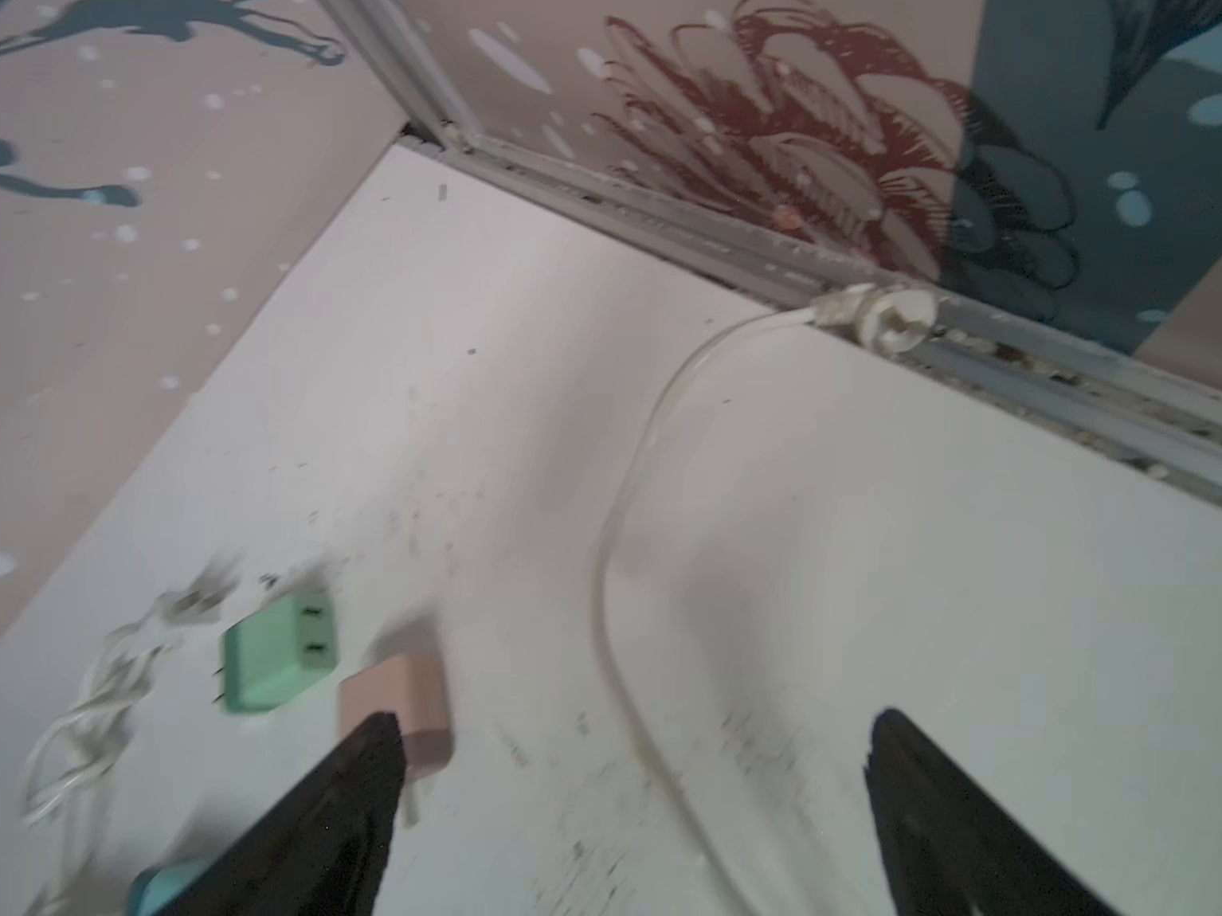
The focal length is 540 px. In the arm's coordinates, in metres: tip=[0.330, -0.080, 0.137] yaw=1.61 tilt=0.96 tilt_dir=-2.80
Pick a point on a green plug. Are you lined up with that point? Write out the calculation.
Green plug: pixel (280, 645)
Where the gripper would land if lowered straight down: (763, 712)
Gap right in the picture ≈ -0.223 m
Gap up in the picture ≈ 0.028 m
Picture right, in the arm's axes = (cos(yaw), sin(yaw)) = (cos(1.61), sin(1.61)) = (-0.039, 0.999)
Picture up, in the arm's axes = (-sin(yaw), cos(yaw)) = (-0.999, -0.039)
Move = gap right * picture right + gap up * picture up = -0.223 * (-0.039, 0.999) + 0.028 * (-0.999, -0.039) = (-0.019, -0.224) m
Target = tip + move = (0.330, -0.080) + (-0.019, -0.224) = (0.311, -0.304) m
Distance to move = sqrt((-0.019)^2 + (-0.224)^2) = 0.225 m
Lined up (within 0.02 m)? 0.225 >= 0.02, so no
